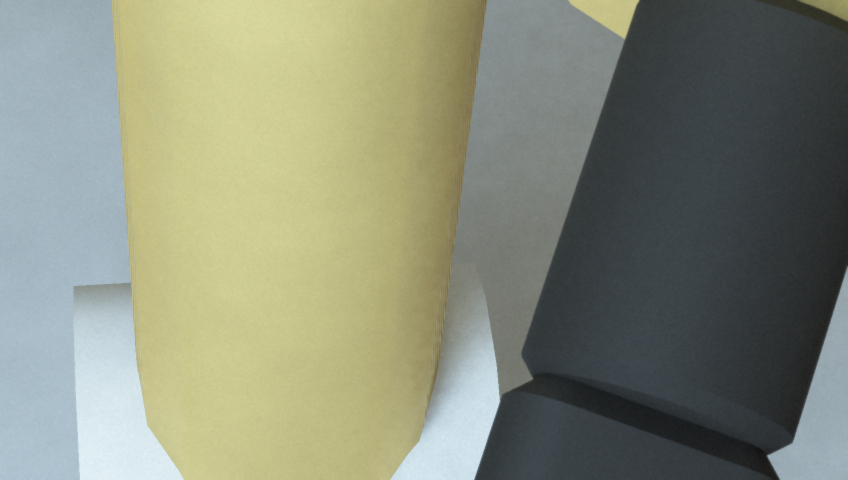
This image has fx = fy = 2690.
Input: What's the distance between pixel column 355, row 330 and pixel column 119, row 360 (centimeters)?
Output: Approximately 11.5 cm
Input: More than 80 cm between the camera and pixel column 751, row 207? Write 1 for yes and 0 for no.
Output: 0
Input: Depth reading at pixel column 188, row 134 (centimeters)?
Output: Approximately 57.1 cm
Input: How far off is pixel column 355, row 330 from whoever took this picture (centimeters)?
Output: Approximately 63.8 cm
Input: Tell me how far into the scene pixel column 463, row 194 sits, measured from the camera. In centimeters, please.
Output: Approximately 100.9 cm
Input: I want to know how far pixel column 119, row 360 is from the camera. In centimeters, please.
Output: Approximately 73.2 cm
